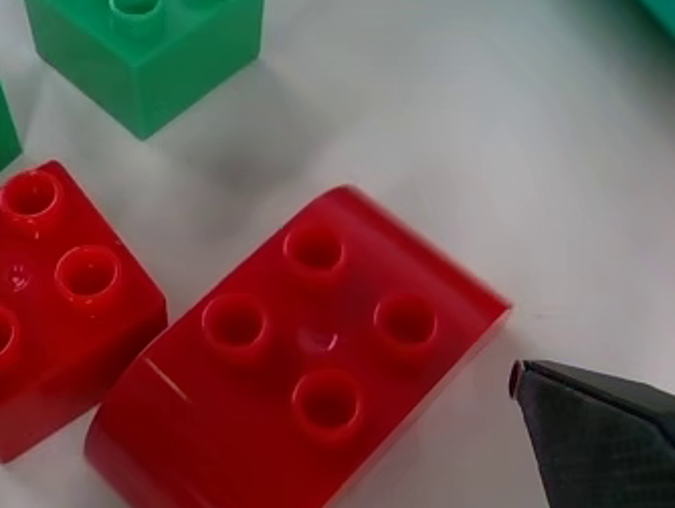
Quick one: depth of the point at (615, 345)?
A) 27.0 centimeters
B) 51.9 centimeters
C) 7.3 centimeters
D) 14.0 centimeters
Answer: D
How far is the point at (296, 134) from me, looking through this camera?
A) 15.9 centimeters
B) 7.5 centimeters
Answer: A
Give the 3D distance separating the point at (639, 229) and the point at (15, 86).
A) 12.3 centimeters
B) 2.9 centimeters
C) 6.0 centimeters
Answer: A
Estimate depth: the point at (15, 86).
A) 15.9 centimeters
B) 9.5 centimeters
Answer: A
Say the depth of the point at (639, 229).
A) 51.9 centimeters
B) 15.4 centimeters
C) 23.1 centimeters
D) 34.6 centimeters
Answer: B
